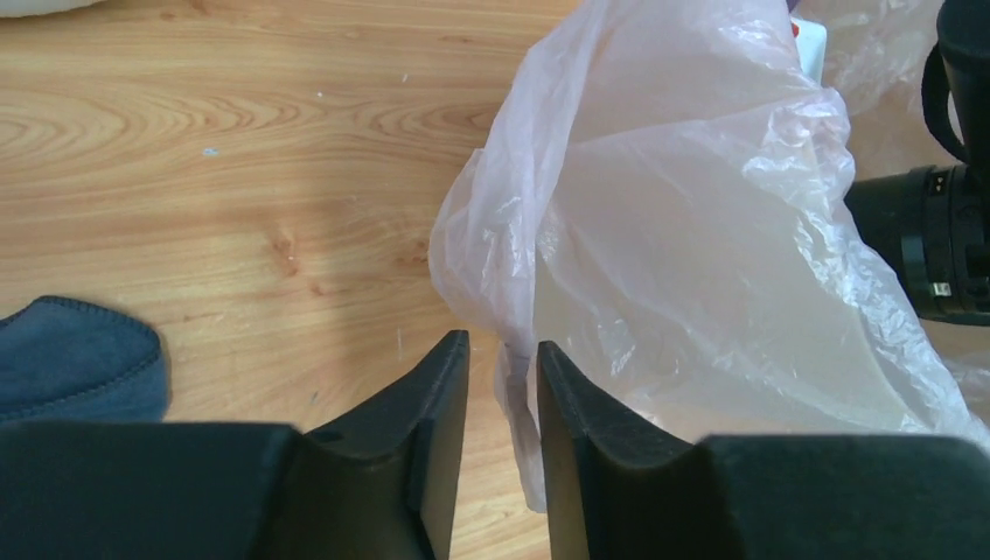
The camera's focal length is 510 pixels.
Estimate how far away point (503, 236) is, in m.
0.142
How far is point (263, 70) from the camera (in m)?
0.342
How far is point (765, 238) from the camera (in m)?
0.143
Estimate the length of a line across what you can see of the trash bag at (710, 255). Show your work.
True size ≈ 10.2 cm
Opposite edges: (504, 345), (841, 200)
Apparent size = √((841 − 504)² + (345 − 200)²) = 367 px
